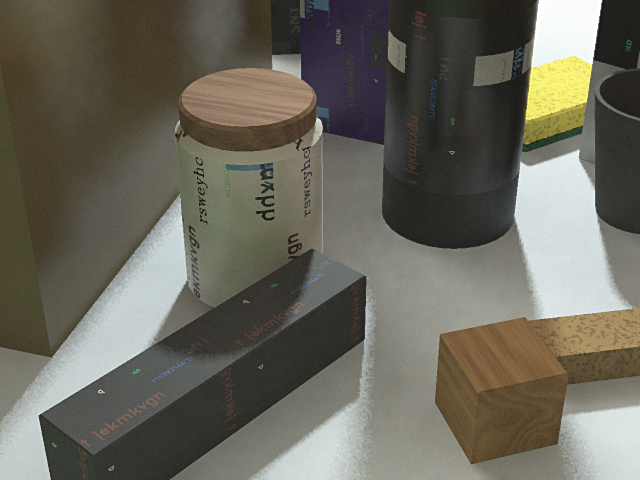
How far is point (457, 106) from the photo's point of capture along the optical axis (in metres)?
0.643

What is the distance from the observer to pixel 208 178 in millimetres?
588

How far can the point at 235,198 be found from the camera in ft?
1.934

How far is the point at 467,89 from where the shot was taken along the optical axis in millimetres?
636

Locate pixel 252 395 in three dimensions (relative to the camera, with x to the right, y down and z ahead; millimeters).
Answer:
(-34, 79, 558)

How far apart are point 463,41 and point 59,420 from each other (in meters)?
0.303

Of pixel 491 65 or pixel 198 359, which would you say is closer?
pixel 198 359

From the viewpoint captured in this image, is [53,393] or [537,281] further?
[537,281]

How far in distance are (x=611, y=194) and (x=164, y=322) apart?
29.6 centimetres

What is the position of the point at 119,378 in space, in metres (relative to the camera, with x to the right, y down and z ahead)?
(-0.096, 0.066, 0.526)

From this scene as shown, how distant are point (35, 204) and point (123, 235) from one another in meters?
0.115

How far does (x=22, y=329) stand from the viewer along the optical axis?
604mm

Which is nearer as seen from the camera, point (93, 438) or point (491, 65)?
point (93, 438)

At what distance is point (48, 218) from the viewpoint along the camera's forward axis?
0.580 m

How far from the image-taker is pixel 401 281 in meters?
0.669

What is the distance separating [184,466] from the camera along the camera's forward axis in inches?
21.13

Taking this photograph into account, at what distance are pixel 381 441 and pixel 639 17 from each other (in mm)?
344
